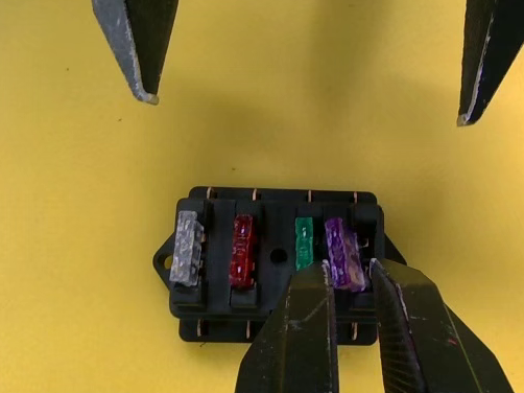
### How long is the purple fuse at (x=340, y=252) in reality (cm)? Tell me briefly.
Around 2.2cm, longest side.

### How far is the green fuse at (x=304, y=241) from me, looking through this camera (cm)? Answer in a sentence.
I'd estimate 12.4cm.

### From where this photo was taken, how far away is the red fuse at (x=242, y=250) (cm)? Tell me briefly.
Close to 12.1cm.

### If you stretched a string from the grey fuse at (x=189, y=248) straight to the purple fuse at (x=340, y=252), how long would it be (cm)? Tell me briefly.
4.3cm or so.

